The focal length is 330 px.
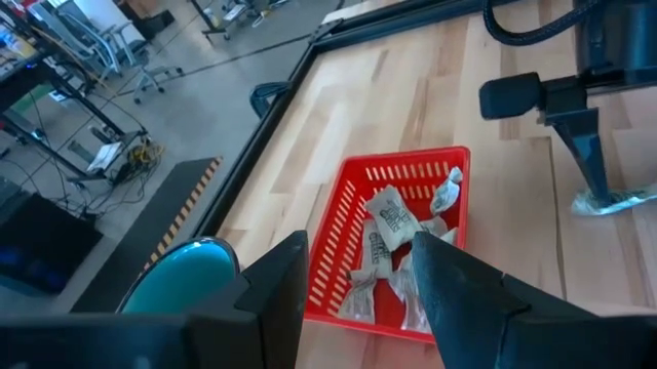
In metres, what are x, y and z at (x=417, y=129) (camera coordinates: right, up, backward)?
(0.099, 0.067, -0.384)

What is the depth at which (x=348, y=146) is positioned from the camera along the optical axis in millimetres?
418

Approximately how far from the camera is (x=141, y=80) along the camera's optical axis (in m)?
3.711

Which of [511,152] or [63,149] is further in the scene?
[63,149]

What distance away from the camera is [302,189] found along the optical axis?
40.3 cm

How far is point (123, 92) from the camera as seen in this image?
367.2cm

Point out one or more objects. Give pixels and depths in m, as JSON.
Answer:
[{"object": "basket", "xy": [344, 242], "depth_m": 0.292}]

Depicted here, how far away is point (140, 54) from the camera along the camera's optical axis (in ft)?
12.563

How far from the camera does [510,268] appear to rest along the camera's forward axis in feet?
0.804

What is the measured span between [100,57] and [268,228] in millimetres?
4288

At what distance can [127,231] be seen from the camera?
2.187m

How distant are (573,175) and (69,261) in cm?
267.8

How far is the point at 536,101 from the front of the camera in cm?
22.9

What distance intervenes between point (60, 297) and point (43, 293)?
10.7cm

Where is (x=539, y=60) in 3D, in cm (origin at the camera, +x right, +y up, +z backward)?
(23.4, 14.3, -37.0)

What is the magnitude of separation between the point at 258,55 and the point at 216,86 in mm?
524

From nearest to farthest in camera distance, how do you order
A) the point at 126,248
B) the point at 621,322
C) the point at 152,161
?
the point at 621,322
the point at 126,248
the point at 152,161

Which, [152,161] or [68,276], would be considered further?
[152,161]
